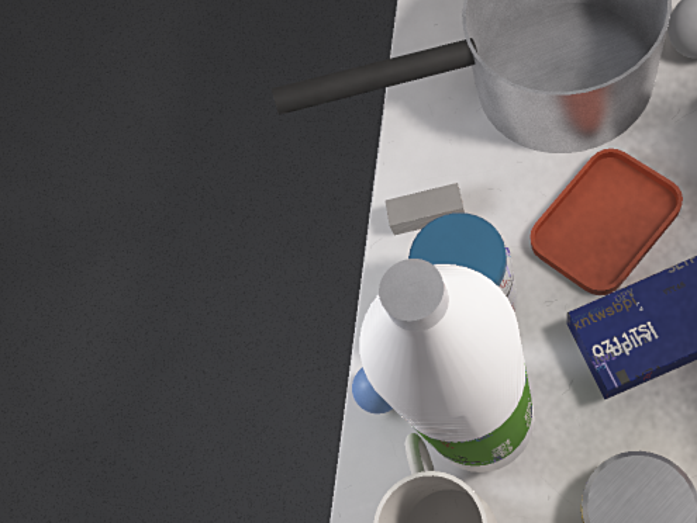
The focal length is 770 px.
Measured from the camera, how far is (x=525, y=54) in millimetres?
740

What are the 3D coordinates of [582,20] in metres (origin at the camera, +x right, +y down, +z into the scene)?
(0.223, -0.230, 0.738)

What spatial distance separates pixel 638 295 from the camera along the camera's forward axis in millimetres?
595

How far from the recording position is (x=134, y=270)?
63.34 inches

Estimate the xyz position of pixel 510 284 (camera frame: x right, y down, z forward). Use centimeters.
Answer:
(12.5, 1.8, 58.7)

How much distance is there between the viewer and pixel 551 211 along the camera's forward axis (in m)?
0.666

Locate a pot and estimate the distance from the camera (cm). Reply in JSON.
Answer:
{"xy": [544, 40], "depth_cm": 74.0}

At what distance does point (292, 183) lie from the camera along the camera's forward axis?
5.222ft

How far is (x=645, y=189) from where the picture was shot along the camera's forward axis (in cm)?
65.8

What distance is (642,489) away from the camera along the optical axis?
53.7 cm

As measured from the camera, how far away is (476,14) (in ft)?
2.296
